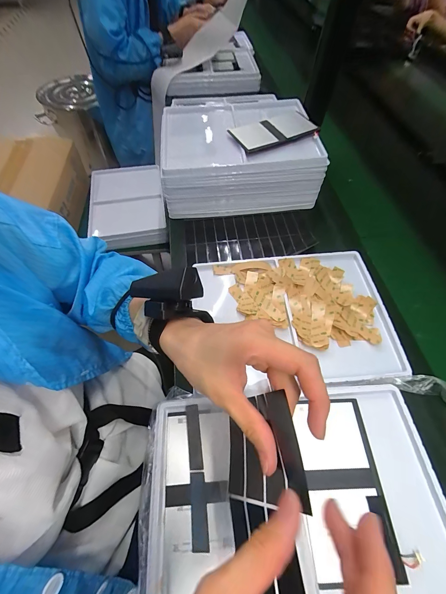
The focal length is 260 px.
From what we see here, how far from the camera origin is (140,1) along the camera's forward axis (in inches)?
37.73

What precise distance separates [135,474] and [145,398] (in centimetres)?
12.3

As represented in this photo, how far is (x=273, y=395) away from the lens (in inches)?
7.36

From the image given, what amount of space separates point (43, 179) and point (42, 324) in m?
0.860

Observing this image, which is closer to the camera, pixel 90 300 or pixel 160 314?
pixel 160 314

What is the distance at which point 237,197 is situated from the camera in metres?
0.555

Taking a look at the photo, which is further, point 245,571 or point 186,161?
point 186,161

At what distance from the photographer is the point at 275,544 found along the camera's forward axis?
140 mm

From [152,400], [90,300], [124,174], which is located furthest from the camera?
[124,174]

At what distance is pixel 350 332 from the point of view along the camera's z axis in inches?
16.27

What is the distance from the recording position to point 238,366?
193mm

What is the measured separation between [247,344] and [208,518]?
0.235 metres

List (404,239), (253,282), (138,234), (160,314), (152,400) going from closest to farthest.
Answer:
(160,314), (253,282), (152,400), (404,239), (138,234)

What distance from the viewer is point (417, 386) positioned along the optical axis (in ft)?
1.209

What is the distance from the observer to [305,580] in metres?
0.152

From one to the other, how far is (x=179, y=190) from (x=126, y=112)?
95.8cm

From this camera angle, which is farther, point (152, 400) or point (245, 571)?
point (152, 400)

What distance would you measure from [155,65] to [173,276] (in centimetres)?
117.5

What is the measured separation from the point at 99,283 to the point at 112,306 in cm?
3.8

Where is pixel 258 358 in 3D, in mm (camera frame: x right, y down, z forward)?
(25, 42, 182)

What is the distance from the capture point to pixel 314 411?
0.555 feet

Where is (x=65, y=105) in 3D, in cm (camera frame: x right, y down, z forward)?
(-94.0, -114.3, 156.5)

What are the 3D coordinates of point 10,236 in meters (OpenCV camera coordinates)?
(-0.217, -0.062, 0.269)
